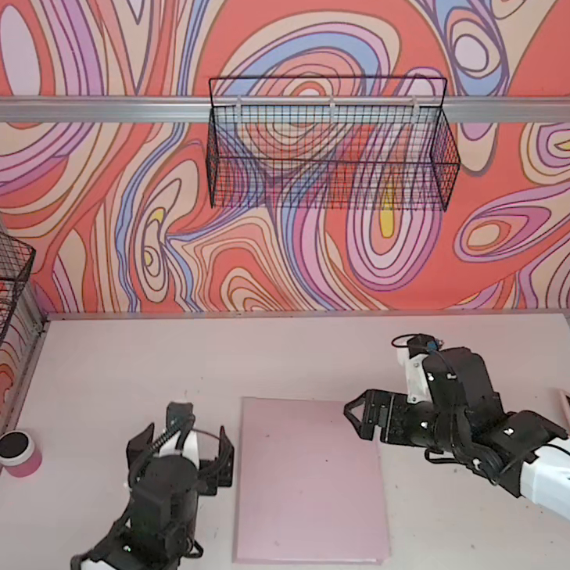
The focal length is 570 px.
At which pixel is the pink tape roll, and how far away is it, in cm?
(14, 449), 95.6 cm
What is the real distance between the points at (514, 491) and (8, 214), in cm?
98.8
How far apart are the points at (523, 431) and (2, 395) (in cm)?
97.3
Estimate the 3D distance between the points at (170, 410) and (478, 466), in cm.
36.0
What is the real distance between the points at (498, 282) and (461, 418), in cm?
71.6
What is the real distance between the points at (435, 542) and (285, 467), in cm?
27.1
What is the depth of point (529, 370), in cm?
115.2
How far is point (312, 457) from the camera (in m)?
0.989
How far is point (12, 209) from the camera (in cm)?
107.0
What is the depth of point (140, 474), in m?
0.750
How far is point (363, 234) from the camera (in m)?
1.142
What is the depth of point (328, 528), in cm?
91.6
